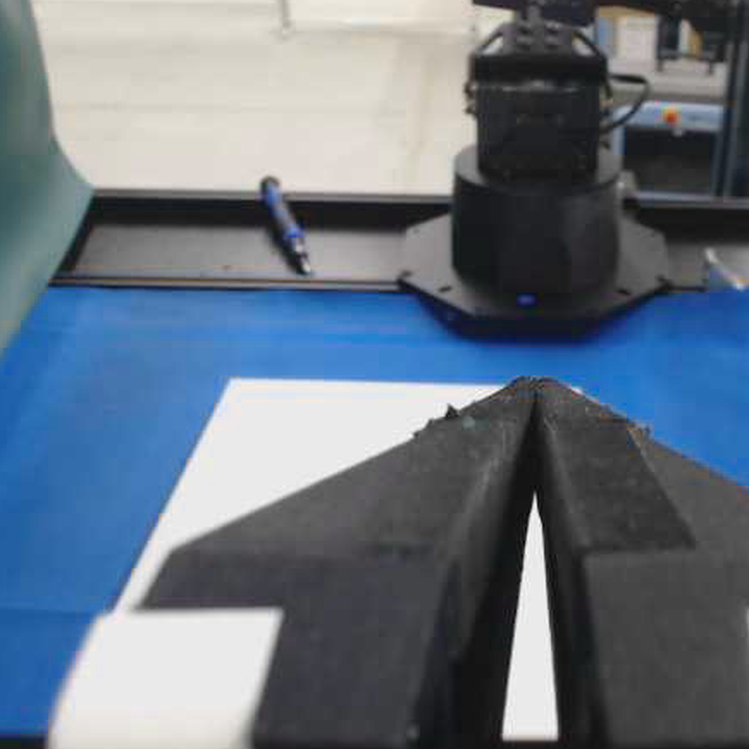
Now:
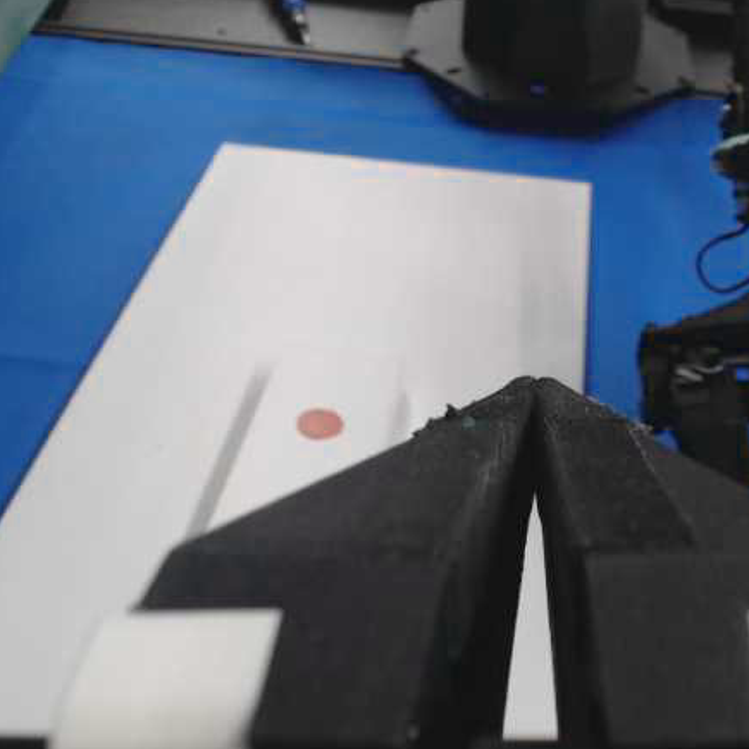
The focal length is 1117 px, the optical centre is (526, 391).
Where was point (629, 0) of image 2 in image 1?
[603, 209]
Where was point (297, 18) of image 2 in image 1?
[297, 248]
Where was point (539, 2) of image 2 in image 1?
[520, 222]
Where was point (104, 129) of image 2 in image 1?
[119, 374]
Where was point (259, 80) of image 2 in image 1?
[263, 312]
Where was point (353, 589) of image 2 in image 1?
on the gripper
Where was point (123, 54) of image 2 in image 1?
[135, 298]
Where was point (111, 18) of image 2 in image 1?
[122, 263]
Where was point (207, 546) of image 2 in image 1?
on the gripper
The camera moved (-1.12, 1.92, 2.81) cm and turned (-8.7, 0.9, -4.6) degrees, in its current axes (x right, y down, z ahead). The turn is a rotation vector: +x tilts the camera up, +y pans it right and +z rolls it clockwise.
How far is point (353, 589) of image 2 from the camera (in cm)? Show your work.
Match in image 1: it moves with the camera, so can't triangulate
Depth by eye ≈ 5.8 cm
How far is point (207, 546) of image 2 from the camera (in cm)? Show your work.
Match in image 1: it moves with the camera, so can't triangulate
Depth by eye ≈ 6.5 cm
